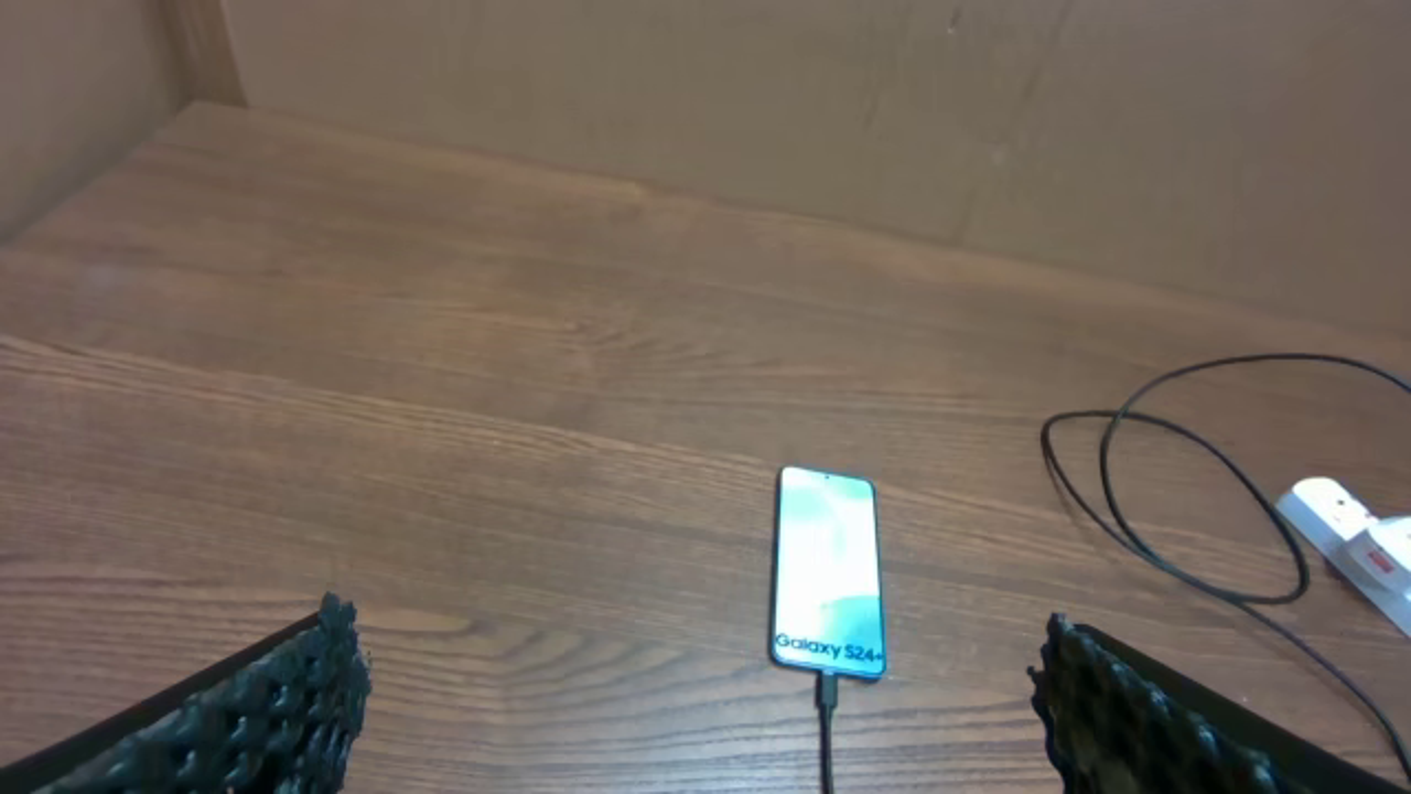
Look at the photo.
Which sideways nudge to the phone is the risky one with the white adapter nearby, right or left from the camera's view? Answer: Right.
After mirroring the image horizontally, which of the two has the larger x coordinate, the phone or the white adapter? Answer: The phone.
